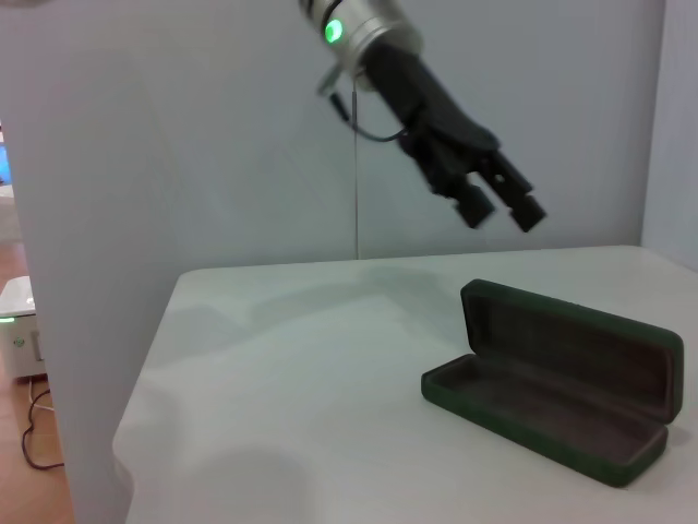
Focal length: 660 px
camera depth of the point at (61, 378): 81.2 cm
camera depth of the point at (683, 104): 79.5 cm
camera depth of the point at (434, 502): 38.4 cm
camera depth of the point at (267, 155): 77.9 cm
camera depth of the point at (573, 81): 83.9 cm
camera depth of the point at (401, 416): 47.1 cm
